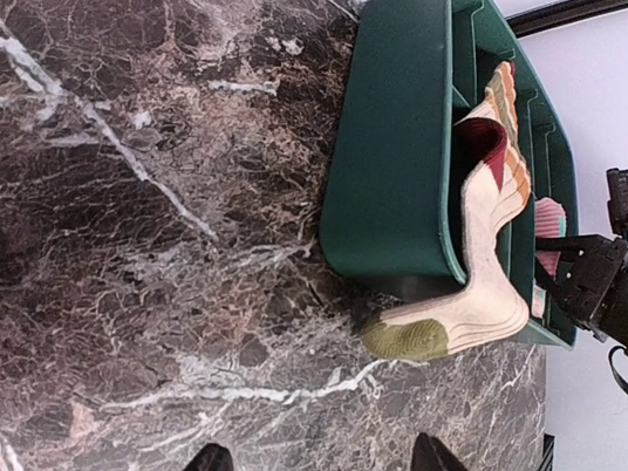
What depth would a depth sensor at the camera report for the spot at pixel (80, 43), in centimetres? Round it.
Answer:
approx. 14 cm
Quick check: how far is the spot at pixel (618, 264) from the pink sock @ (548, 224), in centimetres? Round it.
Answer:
approx. 9 cm
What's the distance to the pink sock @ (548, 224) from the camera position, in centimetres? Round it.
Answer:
approx. 31 cm
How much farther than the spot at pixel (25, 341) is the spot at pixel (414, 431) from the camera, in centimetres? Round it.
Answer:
approx. 15 cm
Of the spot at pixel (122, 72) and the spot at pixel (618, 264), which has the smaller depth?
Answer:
the spot at pixel (122, 72)
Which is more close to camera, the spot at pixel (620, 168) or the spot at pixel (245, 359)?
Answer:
the spot at pixel (245, 359)
